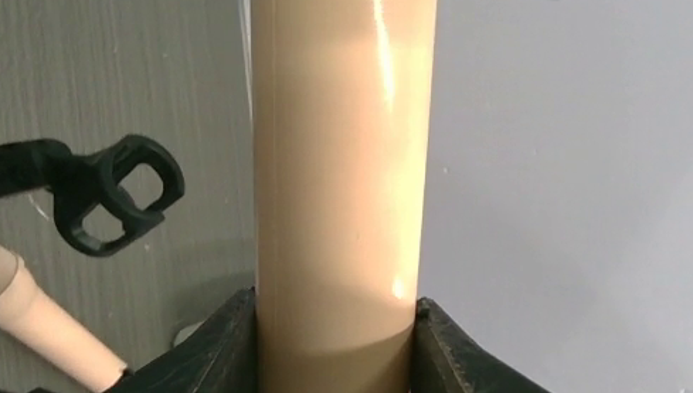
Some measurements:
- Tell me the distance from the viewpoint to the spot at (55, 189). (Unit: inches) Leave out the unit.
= 10.3
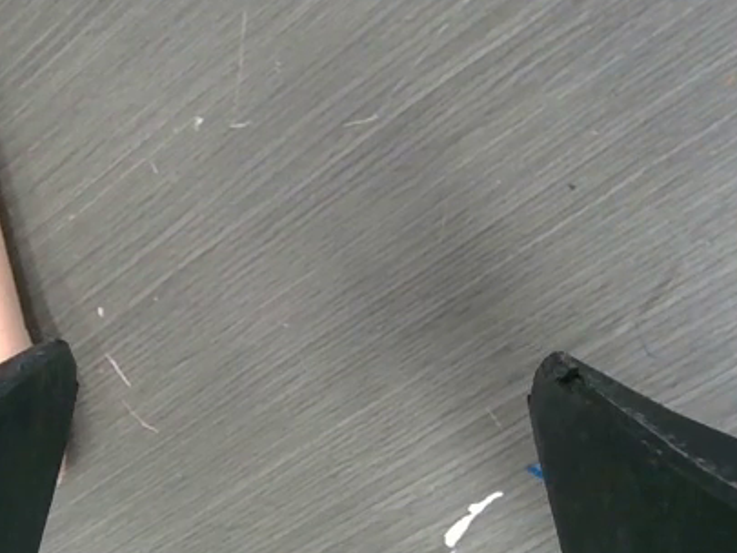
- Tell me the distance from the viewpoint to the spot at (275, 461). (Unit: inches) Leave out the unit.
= 11.6
